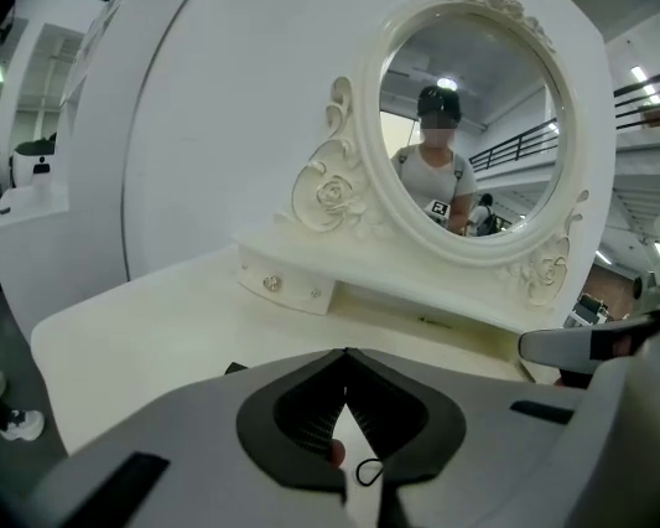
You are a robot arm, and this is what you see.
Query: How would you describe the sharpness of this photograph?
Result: Somewhat soft and slightly blurry.
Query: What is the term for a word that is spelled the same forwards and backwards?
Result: Such a word is called a palindrome.
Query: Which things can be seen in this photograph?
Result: The view includes a white dressing table with an ornate oval mirror, a small drawer, a person's reflection, black railings, a shoe and a grey and black gripper.
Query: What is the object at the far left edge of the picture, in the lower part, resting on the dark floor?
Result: It is a light-coloured shoe worn by a person.
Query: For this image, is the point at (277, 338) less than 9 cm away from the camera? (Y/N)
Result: N.
